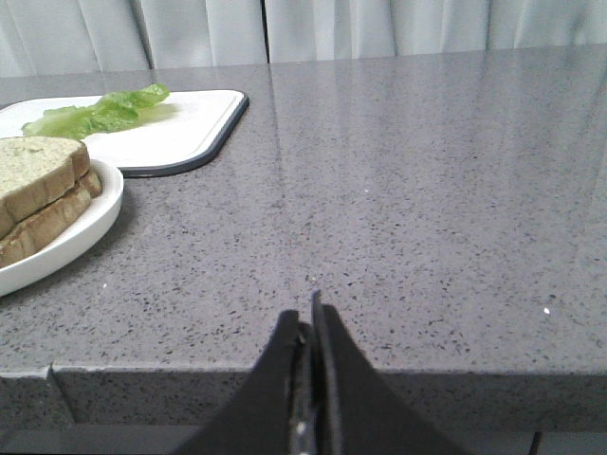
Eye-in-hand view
> Would shifting the gripper to the left, as the camera sees it, shrink its sideways misalignment with the lettuce?
Yes.
> If the next step is grabbing the lettuce, which way, left or right in the camera image, should the gripper head?
Left.
